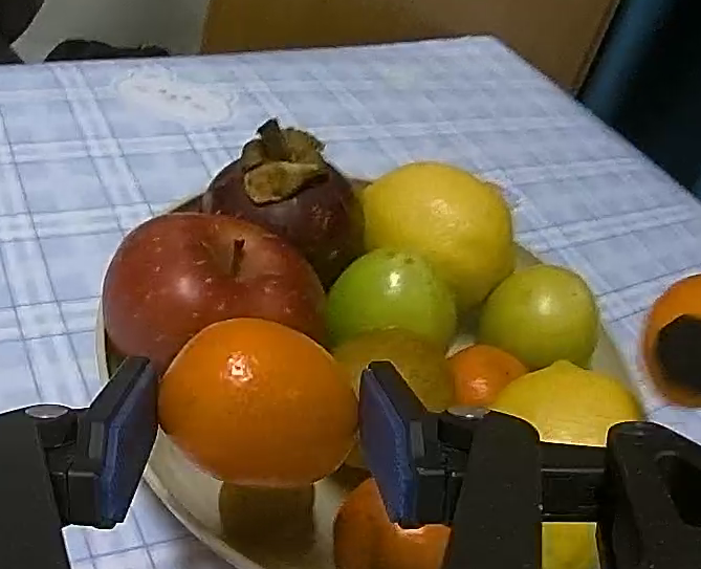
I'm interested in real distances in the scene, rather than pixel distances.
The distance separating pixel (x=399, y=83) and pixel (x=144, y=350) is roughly 31.9 cm.
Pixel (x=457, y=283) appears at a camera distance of 28.4 cm.
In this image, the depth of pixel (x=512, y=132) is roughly 47.3 cm.
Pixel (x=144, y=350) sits 20.8 cm from the camera.
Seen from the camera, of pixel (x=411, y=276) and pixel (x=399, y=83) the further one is pixel (x=399, y=83).
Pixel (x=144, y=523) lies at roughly 21.6 cm from the camera.
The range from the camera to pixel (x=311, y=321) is 22.3 cm.
